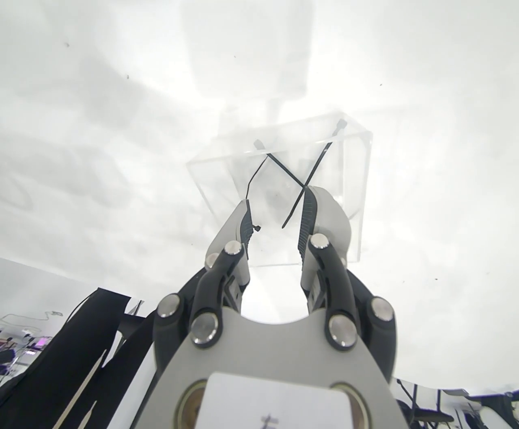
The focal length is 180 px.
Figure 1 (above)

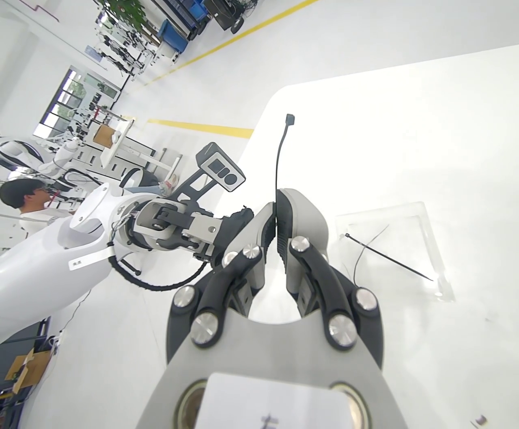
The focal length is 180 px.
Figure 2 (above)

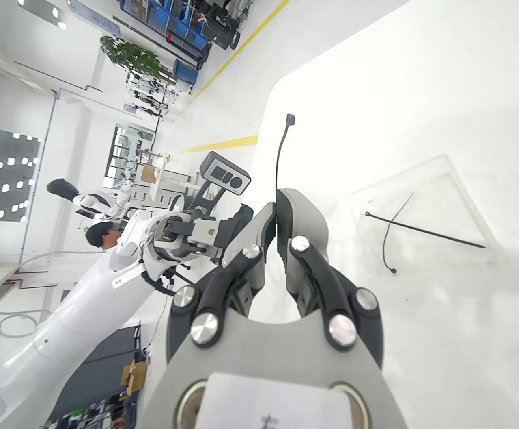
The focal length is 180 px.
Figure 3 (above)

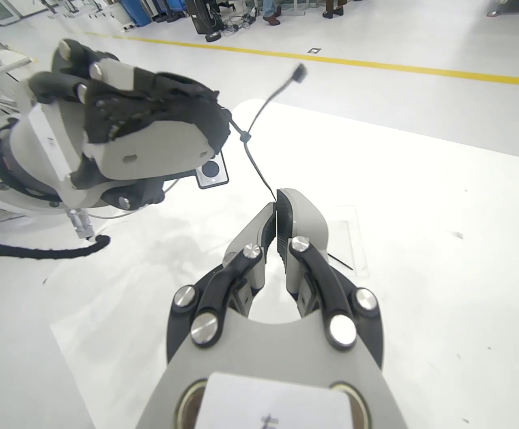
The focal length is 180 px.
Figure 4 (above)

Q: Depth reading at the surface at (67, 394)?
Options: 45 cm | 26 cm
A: 26 cm
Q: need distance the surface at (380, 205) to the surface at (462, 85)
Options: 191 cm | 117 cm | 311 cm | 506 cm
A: 191 cm
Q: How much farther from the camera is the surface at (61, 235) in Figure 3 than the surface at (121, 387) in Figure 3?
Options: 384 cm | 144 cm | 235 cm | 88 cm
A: 88 cm
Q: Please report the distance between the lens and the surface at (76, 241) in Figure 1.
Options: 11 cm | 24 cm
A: 24 cm
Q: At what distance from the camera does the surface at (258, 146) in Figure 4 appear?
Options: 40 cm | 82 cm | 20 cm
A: 40 cm
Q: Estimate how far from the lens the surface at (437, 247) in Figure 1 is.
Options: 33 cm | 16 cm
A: 16 cm
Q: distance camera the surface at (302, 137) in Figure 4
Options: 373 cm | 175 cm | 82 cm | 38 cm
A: 38 cm
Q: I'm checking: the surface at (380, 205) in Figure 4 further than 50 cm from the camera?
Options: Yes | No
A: No
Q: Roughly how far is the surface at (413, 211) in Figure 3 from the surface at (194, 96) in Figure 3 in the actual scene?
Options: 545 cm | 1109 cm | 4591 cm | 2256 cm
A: 545 cm
